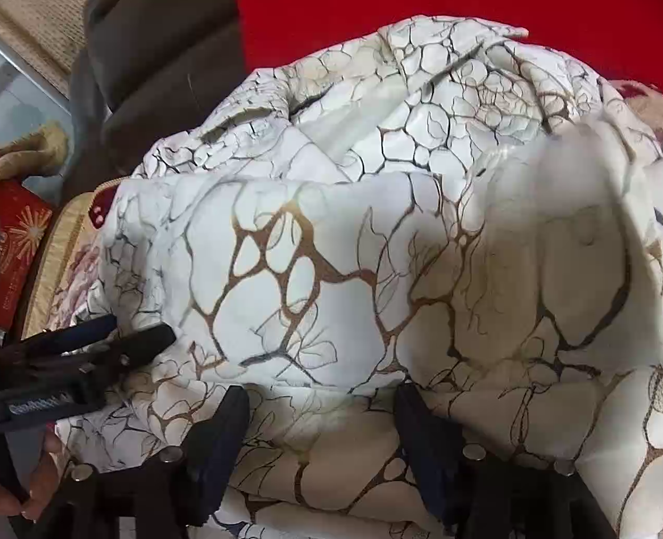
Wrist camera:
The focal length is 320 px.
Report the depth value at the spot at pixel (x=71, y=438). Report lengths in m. 0.172
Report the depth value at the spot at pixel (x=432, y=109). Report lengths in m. 0.172
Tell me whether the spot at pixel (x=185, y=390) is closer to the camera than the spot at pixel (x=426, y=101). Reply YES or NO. YES
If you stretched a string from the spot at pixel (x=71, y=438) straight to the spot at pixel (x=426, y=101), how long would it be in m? 0.368
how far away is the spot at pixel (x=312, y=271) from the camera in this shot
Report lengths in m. 0.116
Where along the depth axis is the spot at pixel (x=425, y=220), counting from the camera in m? 0.108
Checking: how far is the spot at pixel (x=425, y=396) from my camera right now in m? 0.096
